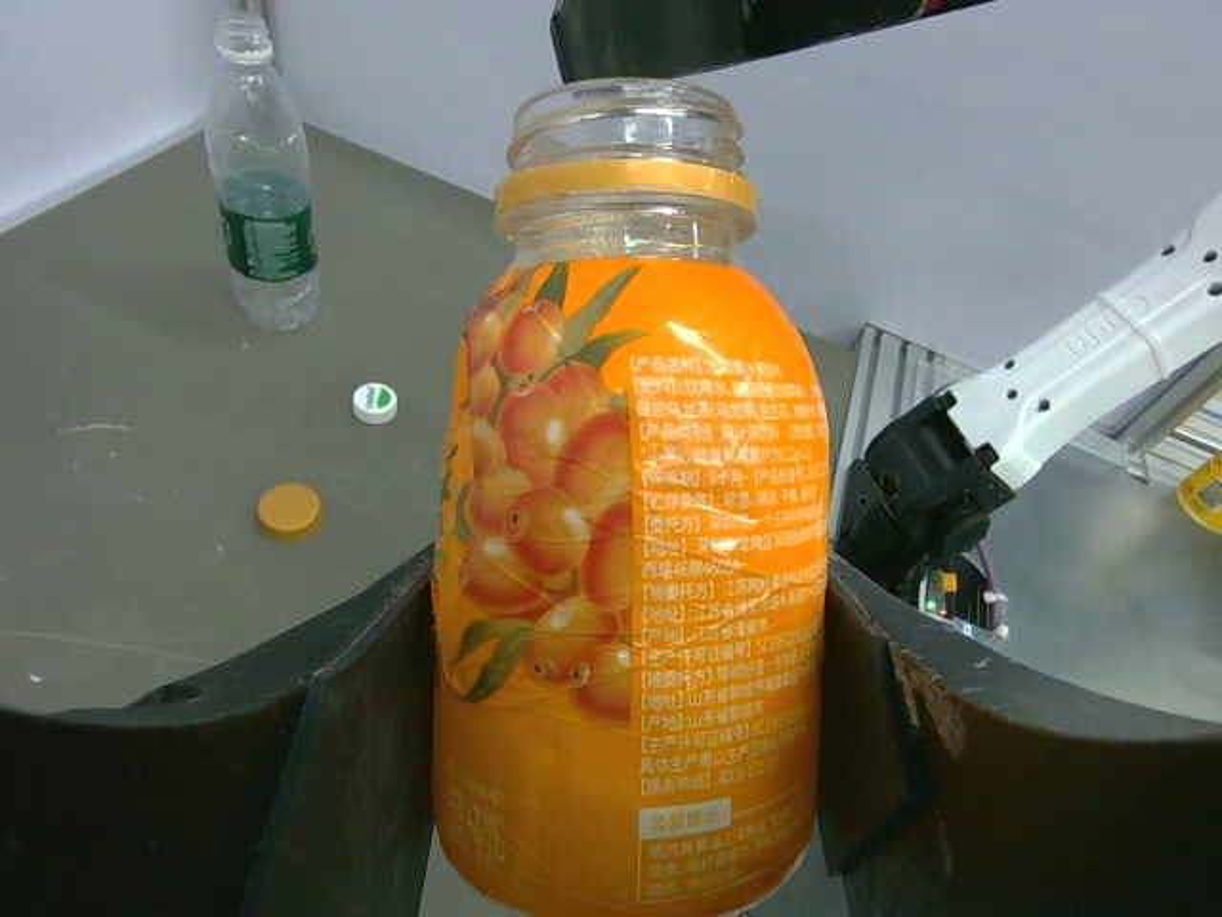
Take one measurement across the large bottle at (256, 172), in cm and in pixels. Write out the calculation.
Physical size ~ 6.2 cm
Edges: (214, 179), (308, 164)
Size in pixels = sqrt((308 - 214)**2 + (179 - 164)**2) = 95 px
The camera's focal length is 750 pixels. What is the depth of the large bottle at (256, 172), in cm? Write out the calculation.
Depth = focal length * physical size / size in pixels = 750 * 6.2 / 95 = 48.9 cm
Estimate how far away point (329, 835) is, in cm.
8.1
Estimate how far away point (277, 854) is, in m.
0.069
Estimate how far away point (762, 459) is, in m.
0.095
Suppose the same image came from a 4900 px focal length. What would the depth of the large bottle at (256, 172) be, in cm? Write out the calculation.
Depth = focal length * physical size / size in pixels = 4900 * 6.2 / 95 = 319.8 cm
